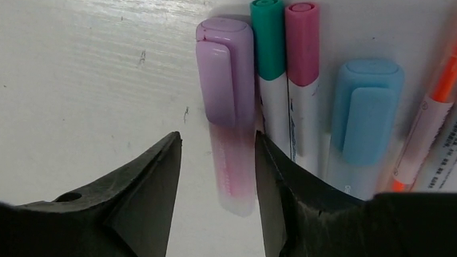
Q: Right or left: which way to slide the gripper toward the pink cap at x=302, y=15?
A: right
Q: Right or left: which way to slide the gripper toward the light blue cap at x=369, y=83?
A: right
Q: Right or left: which way to slide the gripper toward the orange pen?
A: right
Q: Right or left: which way to slide the gripper toward the teal cap at x=266, y=10?
A: right
Q: How far ahead of the fingertips, in the direction they point, is the pink cap at x=302, y=15 in cm? Leave out the unit.
A: 1.4
Q: How far forward of the tool tip is the teal cap at x=266, y=10, along the tool axis in cm? Leave out the unit.
A: 1.6
